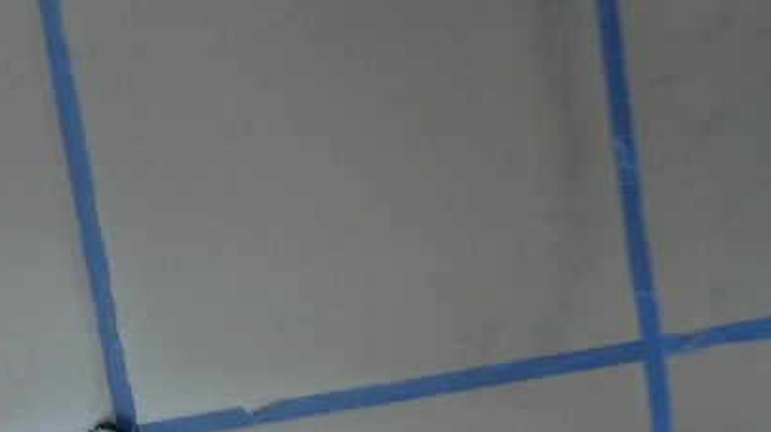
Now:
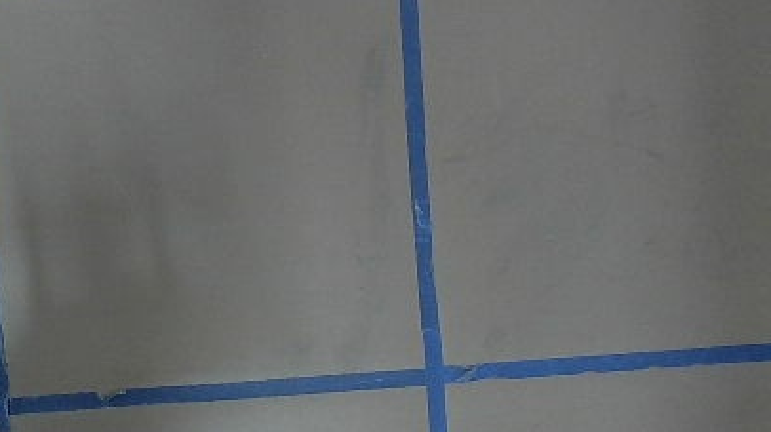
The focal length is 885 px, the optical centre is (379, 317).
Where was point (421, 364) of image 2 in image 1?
[635, 335]
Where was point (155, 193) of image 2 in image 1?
[295, 156]
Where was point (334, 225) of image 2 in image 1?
[517, 176]
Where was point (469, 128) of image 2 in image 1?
[675, 41]
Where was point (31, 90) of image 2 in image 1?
[131, 42]
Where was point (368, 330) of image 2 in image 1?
[568, 300]
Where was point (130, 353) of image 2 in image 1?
[281, 355]
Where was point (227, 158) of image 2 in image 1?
[380, 106]
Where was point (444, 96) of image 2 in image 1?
[642, 3]
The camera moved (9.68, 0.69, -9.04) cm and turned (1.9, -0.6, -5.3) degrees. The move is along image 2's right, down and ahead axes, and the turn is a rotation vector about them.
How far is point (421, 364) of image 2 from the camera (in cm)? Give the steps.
In image 1: (635, 335)
Lens distortion: small
Corrected for the turn = (635, 335) rotated by (-1.9, 0.6, 5.3) degrees = (641, 389)
Parallax in x = 641 − 421 = 220 px
Pixels from centre = 641 − 379 = 262 px
Depth = (focal length × move right − pixels from centre × move ahead) ÷ parallax = (885 × 9.68 − 262 × (-9.04)) ÷ 220 = (8566.8 − (-2368.48)) ÷ 220 = 10935.28 ÷ 220 = 49.7 cm
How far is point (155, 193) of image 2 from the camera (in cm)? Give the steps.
In image 1: (295, 156)
Lens distortion: small
Corrected for the turn = (295, 156) rotated by (-1.9, 0.6, 5.3) degrees = (319, 180)
Parallax in x = 319 − 155 = 164 px
Pixels from centre = 319 − 379 = -60 px
Depth = (focal length × move right − pixels from centre × move ahead) ÷ parallax = (885 × 9.68 − (-60) × (-9.04)) ÷ 164 = (8566.8 − 542.4) ÷ 164 = 8024.4 ÷ 164 = 48.9 cm
